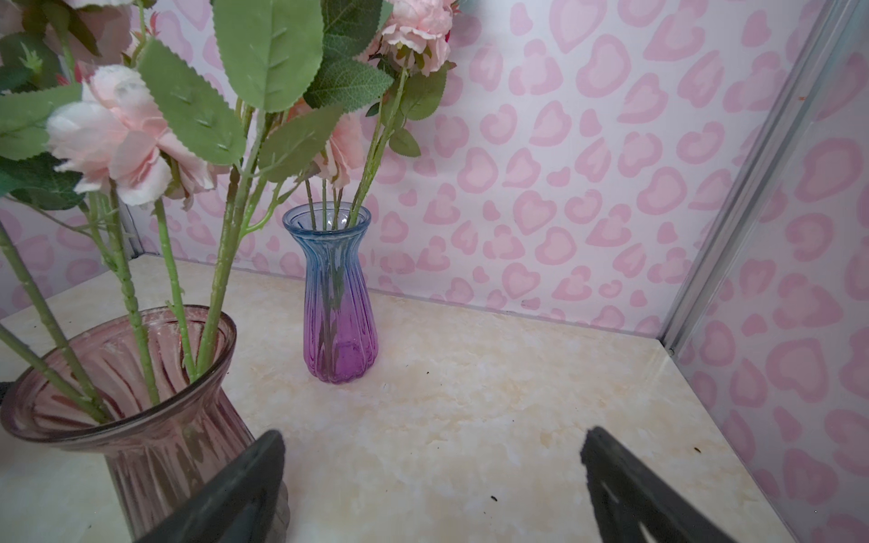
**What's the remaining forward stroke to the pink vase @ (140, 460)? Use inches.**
1.7 inches

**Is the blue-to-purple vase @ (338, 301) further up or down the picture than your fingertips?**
up

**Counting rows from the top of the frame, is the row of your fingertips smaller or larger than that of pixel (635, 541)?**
smaller

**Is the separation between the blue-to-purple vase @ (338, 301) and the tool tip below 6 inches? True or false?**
false

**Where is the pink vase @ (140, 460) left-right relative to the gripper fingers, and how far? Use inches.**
left: 6.1 inches

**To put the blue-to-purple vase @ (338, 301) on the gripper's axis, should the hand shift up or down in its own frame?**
down

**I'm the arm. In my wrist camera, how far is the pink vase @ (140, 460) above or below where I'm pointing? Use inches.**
down: 2.8 inches

